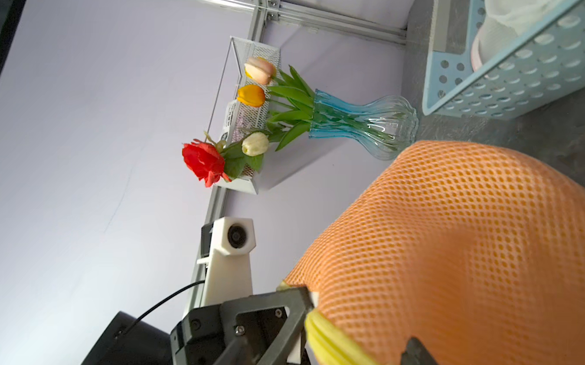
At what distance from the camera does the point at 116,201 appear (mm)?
701 mm
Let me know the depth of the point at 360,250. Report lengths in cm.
14.4 cm
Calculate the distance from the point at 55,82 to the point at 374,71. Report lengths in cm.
77.7 cm
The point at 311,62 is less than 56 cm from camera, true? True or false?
False
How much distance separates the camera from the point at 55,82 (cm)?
76.3 cm
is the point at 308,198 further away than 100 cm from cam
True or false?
False
